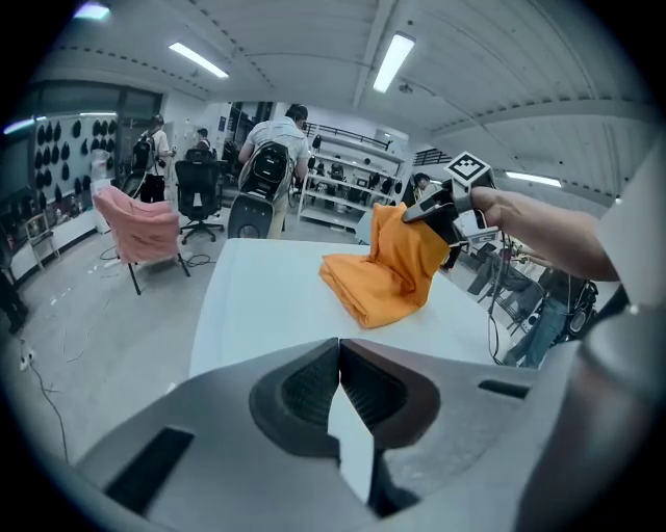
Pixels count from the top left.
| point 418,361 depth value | 6.6 cm |
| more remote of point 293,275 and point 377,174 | point 377,174 |
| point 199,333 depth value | 17.7 cm |
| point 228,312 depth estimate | 22.7 cm |
